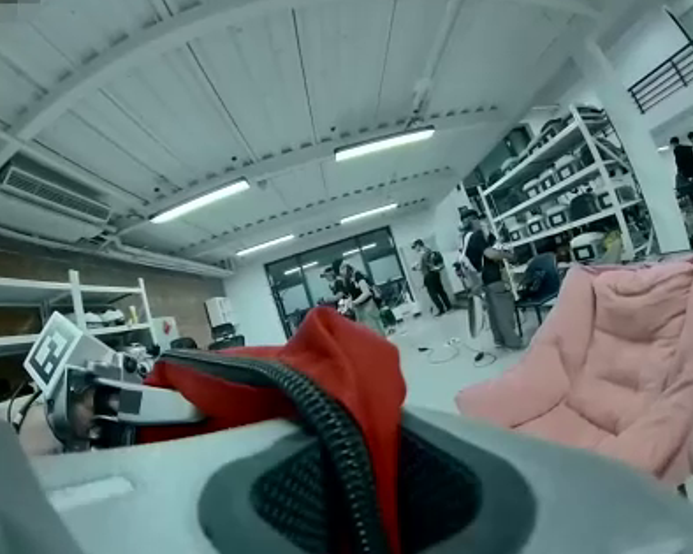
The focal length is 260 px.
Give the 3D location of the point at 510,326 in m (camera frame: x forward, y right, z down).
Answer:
(2.391, 1.668, 0.507)

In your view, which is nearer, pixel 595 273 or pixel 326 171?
pixel 595 273

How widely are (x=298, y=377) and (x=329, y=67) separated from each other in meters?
2.652

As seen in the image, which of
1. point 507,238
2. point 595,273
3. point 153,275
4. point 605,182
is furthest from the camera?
point 153,275

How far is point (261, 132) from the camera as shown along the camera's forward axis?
8.474ft

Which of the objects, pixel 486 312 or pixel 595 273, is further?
pixel 486 312

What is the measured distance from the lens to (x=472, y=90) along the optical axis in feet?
8.753

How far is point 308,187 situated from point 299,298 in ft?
6.638

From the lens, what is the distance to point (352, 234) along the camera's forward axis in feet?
16.336

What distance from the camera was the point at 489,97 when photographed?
2854 mm

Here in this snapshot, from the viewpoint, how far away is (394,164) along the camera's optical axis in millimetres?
4217

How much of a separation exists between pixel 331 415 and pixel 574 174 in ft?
10.222

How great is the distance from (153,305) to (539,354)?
4.889 meters

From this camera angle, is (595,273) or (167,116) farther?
(167,116)

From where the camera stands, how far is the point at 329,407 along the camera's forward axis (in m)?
0.085

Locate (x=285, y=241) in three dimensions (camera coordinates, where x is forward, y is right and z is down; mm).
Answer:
(5011, -1164, -672)

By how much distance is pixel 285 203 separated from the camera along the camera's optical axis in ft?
14.777

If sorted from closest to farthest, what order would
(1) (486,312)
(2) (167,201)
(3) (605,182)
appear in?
(3) (605,182) → (1) (486,312) → (2) (167,201)

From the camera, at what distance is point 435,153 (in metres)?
4.187

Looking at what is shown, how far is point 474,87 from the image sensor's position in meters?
2.606

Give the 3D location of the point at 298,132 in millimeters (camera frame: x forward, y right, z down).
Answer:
(2778, -563, -1629)

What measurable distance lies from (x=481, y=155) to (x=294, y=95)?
3555 mm

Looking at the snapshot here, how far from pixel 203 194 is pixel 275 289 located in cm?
248.8
